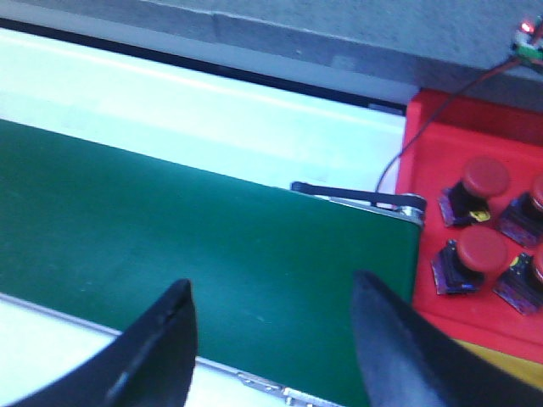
[request] I want to know how far the red button seen at (485, 180) is from the camera. In centimeters, please. Leave out the unit.
[reply] 35.1
[request] How far would the fingers have to move in a straight line to touch the red tray seen at (473, 127)? In centimeters, please. Leave out the unit.
[reply] 42.2
[request] Sideways distance, fingertips to the red button seen at (485, 180)? In centimeters, please. Leave out the unit. Count right as positive.
[reply] +17.6
